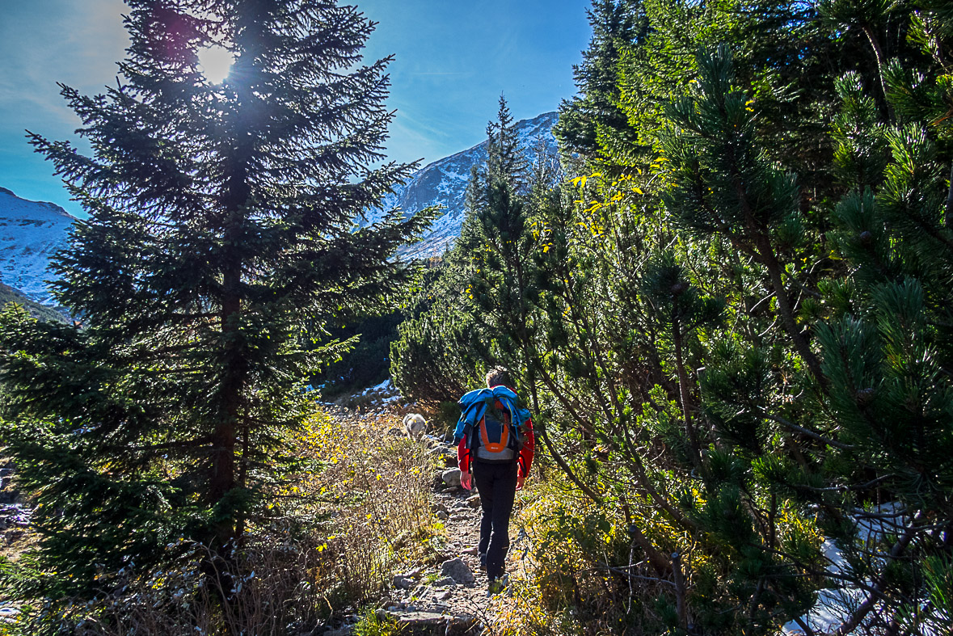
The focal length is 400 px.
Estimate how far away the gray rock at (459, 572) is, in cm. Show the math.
Edge pixels: (442, 563), (474, 580)
Physical span ≈ 34.4 cm
Span in the image = √((474 - 442)² + (580 - 563)²) = 36 px
Distance = focal length · physical span / span in the image = 400 · 34.4 / 36 = 382.2 cm
